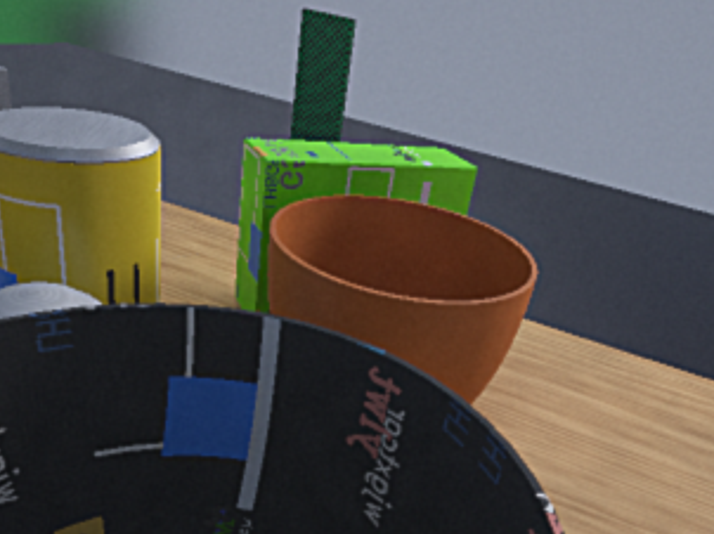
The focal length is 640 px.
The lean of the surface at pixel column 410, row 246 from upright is 5°.
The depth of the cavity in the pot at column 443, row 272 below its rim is 80mm.
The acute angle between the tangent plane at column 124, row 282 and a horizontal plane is 90°.
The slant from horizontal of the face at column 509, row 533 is 88°.
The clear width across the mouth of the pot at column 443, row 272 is 122mm.
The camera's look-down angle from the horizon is 24°.
